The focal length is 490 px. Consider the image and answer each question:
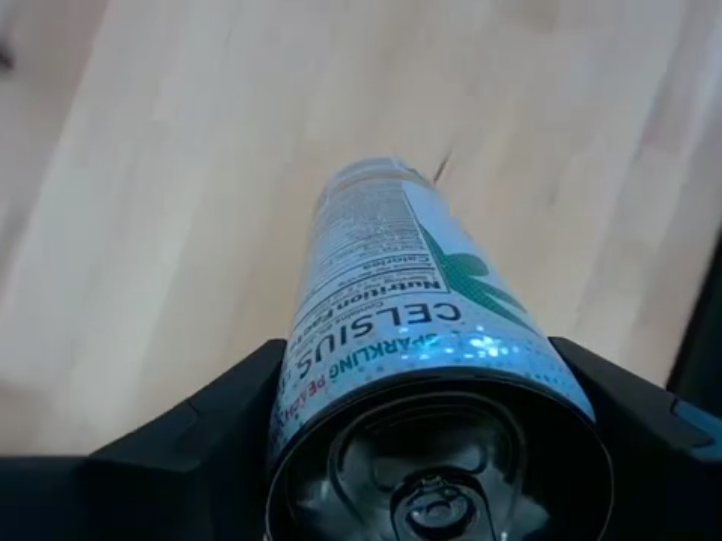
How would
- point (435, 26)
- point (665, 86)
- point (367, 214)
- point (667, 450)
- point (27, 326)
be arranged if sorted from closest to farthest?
point (667, 450) < point (367, 214) < point (27, 326) < point (435, 26) < point (665, 86)

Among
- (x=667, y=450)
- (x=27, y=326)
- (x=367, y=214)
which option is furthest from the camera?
(x=27, y=326)

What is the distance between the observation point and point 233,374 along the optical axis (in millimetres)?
85

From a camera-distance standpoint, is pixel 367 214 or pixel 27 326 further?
pixel 27 326

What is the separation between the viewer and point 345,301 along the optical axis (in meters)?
0.09

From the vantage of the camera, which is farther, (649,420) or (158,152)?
(158,152)

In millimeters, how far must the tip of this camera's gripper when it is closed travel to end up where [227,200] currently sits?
242

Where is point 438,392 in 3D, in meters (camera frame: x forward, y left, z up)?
(0.069, -0.011, -0.017)

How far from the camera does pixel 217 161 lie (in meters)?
0.32

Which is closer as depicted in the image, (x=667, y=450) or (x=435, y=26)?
(x=667, y=450)

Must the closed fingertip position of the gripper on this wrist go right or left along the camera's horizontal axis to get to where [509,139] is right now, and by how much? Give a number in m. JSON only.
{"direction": "right", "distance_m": 0.097}

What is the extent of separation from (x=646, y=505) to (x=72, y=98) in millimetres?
353

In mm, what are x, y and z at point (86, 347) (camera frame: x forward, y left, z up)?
(311, 177, -50)

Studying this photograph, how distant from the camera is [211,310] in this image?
0.32m

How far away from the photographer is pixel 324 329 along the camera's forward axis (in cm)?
8.3

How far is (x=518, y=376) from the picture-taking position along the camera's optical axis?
0.07 m

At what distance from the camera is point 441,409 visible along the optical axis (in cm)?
7.0

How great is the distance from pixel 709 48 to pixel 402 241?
1.338 feet

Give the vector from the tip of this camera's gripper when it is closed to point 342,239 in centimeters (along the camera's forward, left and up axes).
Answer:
(0.5, 1.4, 2.7)

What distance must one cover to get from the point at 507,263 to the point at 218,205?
20.6 cm

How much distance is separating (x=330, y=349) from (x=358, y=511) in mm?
25

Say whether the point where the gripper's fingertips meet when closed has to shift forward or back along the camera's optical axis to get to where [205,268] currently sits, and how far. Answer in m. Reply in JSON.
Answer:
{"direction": "forward", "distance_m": 0.211}

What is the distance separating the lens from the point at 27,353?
0.30 m

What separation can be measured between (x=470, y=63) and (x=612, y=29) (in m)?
0.12

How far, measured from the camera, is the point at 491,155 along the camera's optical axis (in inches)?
13.71

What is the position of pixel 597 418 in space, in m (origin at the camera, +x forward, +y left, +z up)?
(0.074, -0.036, -0.023)

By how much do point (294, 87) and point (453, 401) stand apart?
29.6cm
